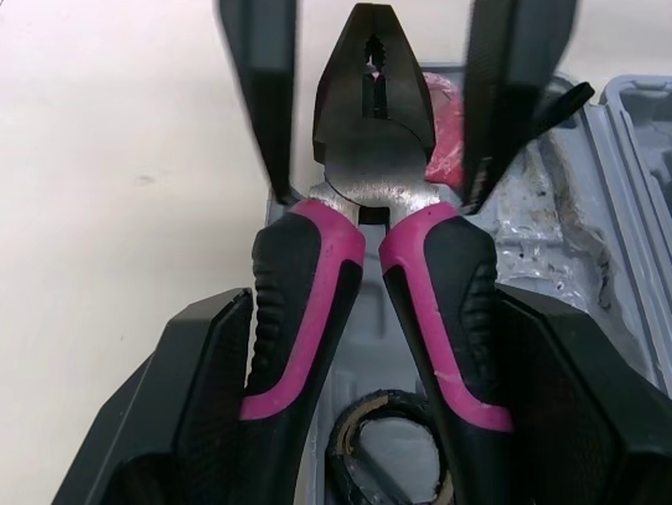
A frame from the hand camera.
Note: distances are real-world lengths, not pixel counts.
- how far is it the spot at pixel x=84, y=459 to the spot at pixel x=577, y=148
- 220mm.
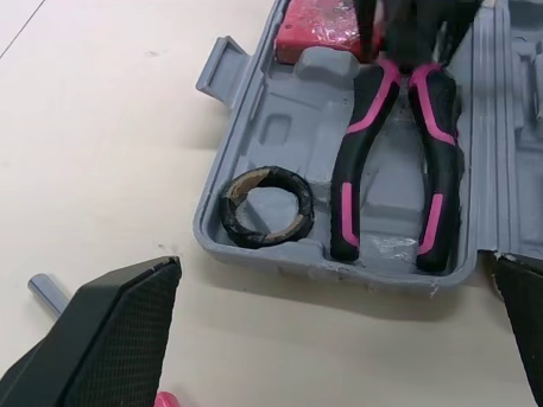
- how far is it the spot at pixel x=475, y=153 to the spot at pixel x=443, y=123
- 24mm.
